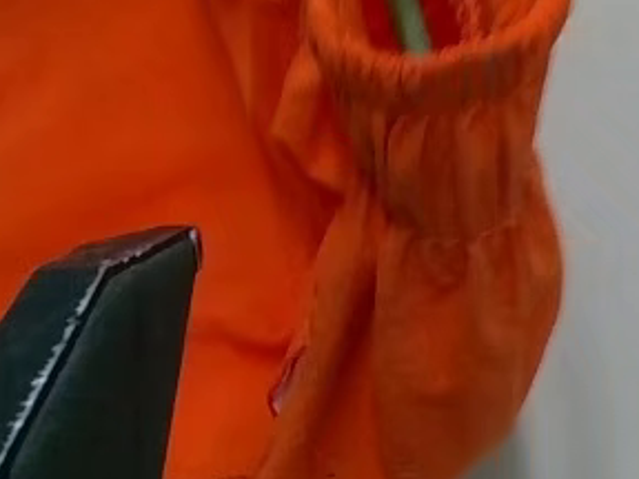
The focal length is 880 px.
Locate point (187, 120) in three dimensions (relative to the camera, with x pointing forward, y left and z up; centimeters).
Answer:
(27.5, 4.0, 3.7)

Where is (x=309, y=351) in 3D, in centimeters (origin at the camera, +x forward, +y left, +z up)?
(14.1, 0.1, -1.7)

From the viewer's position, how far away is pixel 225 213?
0.245 metres

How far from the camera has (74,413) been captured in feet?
0.224

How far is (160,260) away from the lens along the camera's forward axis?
0.300 ft

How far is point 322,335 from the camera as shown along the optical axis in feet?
0.457

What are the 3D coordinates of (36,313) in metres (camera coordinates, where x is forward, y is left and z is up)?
(0.074, 0.023, -0.006)

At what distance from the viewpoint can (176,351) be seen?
0.097m

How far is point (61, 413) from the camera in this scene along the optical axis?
0.066 metres

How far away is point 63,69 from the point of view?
10.90 inches

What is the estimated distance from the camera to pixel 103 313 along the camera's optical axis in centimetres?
7.5

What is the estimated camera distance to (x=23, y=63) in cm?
27.6
